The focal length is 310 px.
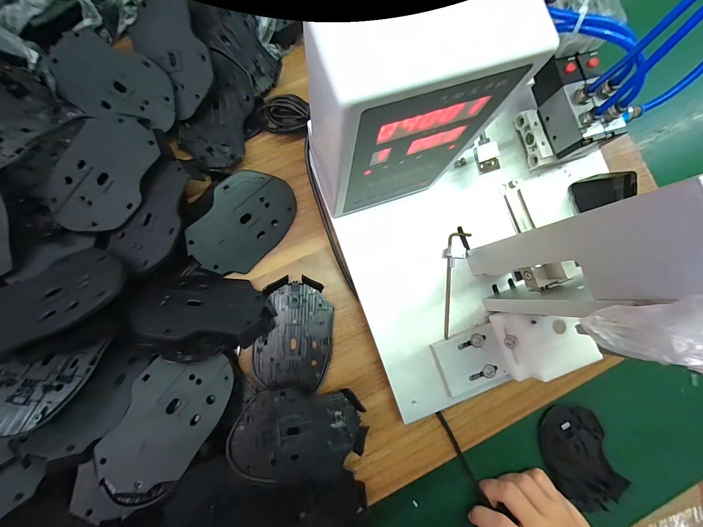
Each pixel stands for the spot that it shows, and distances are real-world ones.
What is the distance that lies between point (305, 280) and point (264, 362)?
0.090m

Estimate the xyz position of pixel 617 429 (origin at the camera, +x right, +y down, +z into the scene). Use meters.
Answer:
(0.320, 0.200, 0.378)

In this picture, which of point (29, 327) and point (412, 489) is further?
point (412, 489)

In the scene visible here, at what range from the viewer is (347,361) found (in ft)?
1.048

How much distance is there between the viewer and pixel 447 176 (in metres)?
0.329

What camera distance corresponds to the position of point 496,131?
13.14 inches

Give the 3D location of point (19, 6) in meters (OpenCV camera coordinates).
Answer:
(-0.312, -0.241, 0.295)

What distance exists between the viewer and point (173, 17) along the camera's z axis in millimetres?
297

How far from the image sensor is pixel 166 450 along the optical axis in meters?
0.249

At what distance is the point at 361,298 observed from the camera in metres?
0.304

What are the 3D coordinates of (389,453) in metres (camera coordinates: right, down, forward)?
(0.037, 0.189, 0.313)

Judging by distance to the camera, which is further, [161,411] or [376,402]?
[376,402]

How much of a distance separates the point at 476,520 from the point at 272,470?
0.702ft

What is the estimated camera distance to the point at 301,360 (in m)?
0.312

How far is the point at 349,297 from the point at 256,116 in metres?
0.211

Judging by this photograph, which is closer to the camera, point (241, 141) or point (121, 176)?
point (121, 176)

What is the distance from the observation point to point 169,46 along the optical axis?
301mm

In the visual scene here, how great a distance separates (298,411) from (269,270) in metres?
0.137

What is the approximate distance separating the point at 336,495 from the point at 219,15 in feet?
1.623

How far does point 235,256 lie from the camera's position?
309 mm

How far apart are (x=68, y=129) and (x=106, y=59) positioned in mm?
75
